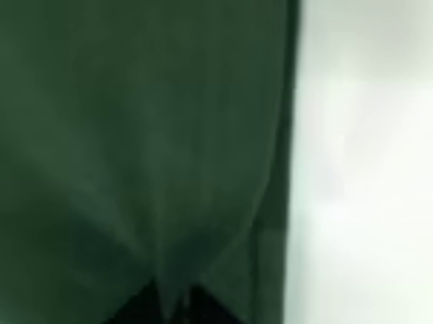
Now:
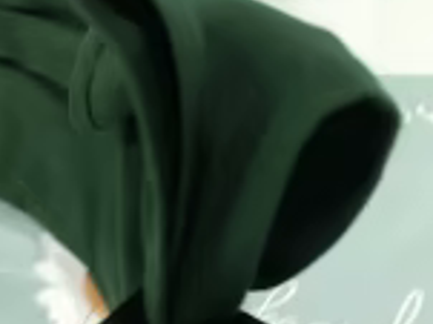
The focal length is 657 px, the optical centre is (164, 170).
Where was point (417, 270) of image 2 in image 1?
out of view
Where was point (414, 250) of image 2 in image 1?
out of view
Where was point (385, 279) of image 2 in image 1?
out of view
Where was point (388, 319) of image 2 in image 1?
out of view
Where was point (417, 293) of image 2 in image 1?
out of view
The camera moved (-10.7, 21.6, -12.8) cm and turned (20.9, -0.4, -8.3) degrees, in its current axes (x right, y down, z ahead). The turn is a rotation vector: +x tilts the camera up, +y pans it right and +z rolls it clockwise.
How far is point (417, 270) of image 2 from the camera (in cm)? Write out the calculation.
Same point in image 1: out of view, so can't triangulate
Estimated depth ~ 33.6 cm
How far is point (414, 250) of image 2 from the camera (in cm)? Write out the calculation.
Same point in image 1: out of view, so can't triangulate
Estimated depth ~ 33.5 cm
